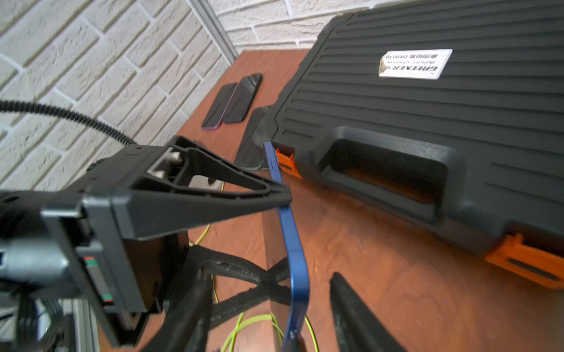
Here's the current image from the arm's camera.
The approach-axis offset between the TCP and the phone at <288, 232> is 1.6cm.
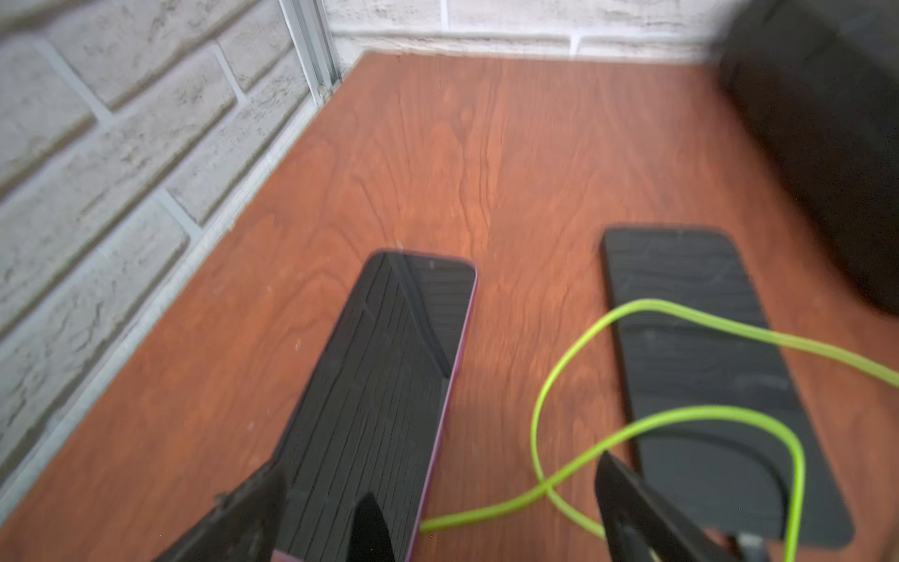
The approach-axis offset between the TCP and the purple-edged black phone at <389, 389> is 5.8cm.
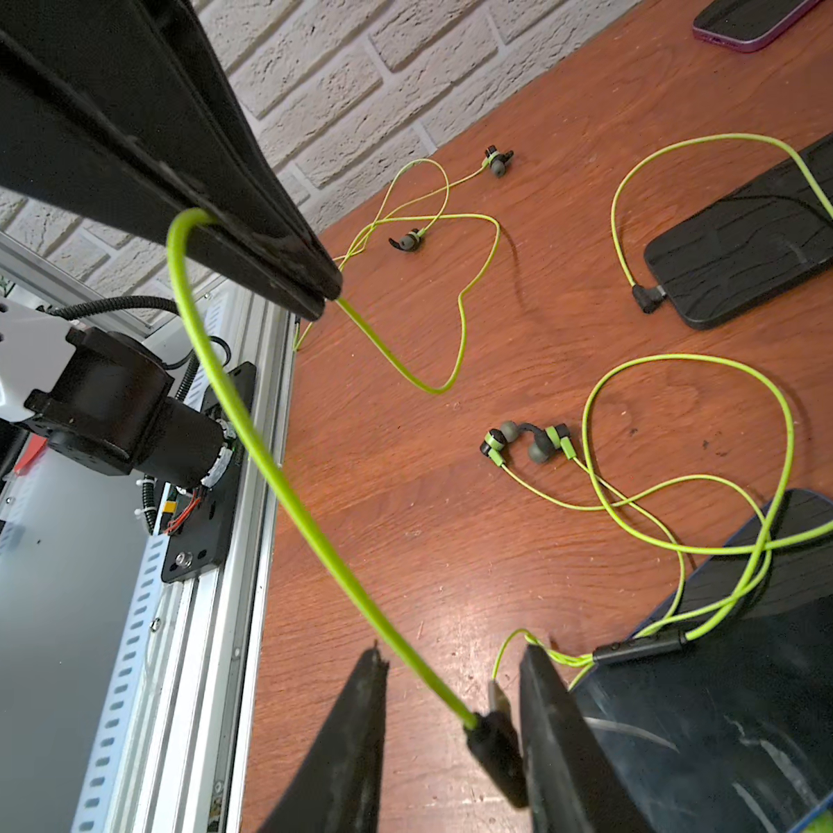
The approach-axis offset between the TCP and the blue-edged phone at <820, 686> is 3.9cm.
